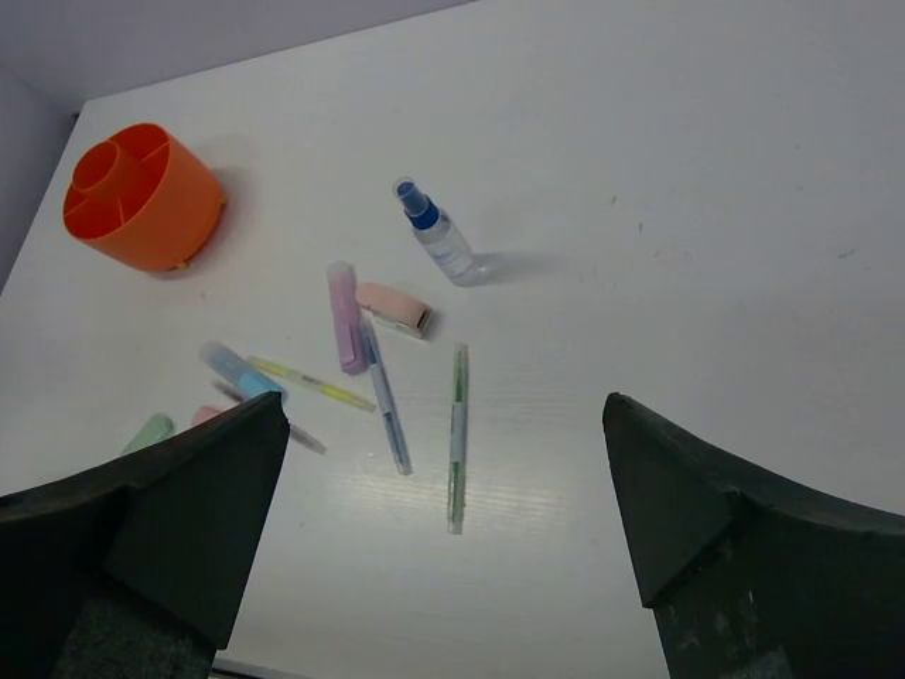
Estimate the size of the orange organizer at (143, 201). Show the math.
True span ≈ 13.6 cm
Edge pixels: (102, 250), (185, 148)
Span in pixels = √((185 - 102)² + (250 - 148)²) = 132 px
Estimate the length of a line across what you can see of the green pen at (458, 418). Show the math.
True span ≈ 15.5 cm
Edge pixels: (455, 534), (460, 343)
Span in pixels = √((460 - 455)² + (534 - 343)²) = 191 px
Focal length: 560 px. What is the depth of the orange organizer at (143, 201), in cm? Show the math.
Distance = focal length × true span / span in pixels = 560 × 13.6 / 132 = 57.7 cm
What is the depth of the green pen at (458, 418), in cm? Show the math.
Distance = focal length × true span / span in pixels = 560 × 15.5 / 191 = 45.4 cm
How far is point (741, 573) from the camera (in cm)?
7.5
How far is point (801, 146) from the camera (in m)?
0.439
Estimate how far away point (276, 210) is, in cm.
61.6
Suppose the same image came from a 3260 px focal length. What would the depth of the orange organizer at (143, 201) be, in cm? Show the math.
Distance = focal length × true span / span in pixels = 3260 × 13.6 / 132 = 335.9 cm
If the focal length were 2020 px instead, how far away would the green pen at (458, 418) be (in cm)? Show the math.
Distance = focal length × true span / span in pixels = 2020 × 15.5 / 191 = 163.9 cm
